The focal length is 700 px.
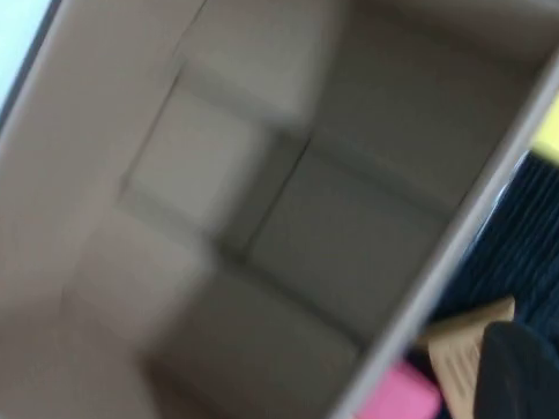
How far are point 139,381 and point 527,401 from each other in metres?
0.362

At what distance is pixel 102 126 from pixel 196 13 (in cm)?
9.2

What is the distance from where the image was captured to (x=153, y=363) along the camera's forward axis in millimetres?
443

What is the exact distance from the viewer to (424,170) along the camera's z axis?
38.6 cm

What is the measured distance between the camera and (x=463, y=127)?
378 mm

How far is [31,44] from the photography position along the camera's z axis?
0.363m

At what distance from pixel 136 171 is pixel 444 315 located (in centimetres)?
21.5

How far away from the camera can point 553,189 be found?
419mm

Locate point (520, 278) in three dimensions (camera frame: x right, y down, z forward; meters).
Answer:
(0.144, 0.041, 0.425)

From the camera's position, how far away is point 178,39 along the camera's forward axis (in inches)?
16.78

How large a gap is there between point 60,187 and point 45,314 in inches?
3.41

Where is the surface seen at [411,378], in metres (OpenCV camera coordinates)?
(0.078, 0.100, 0.420)

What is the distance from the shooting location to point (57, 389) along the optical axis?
378mm

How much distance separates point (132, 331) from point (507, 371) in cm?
37.8

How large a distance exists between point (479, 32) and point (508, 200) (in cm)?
11.7

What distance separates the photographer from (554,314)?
42.0cm

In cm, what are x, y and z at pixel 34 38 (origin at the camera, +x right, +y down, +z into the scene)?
(-12.9, -9.0, 36.3)

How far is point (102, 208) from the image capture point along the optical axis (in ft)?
1.486
